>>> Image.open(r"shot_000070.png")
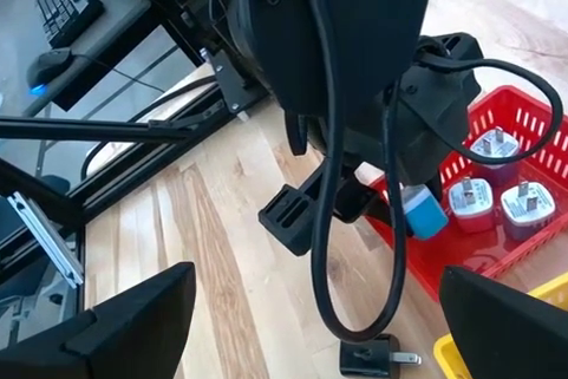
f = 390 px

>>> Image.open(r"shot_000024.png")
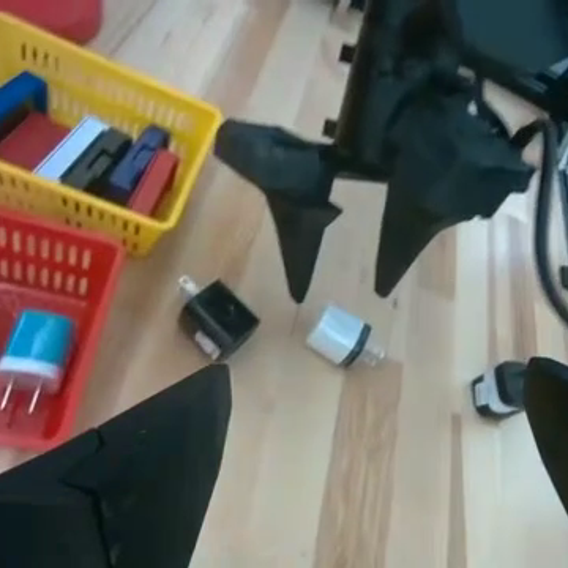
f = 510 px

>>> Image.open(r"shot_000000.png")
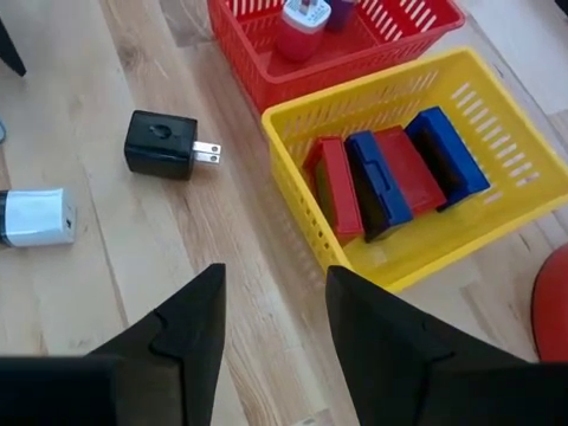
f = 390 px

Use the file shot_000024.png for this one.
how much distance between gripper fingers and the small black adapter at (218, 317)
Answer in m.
0.212 metres
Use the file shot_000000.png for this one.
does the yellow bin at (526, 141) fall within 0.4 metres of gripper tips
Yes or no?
Yes
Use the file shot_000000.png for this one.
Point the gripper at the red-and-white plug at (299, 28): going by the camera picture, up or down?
Up
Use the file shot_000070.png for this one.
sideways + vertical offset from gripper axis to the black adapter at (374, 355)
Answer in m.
Right by 0.055 metres, then down by 0.137 metres
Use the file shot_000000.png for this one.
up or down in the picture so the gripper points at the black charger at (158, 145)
Up
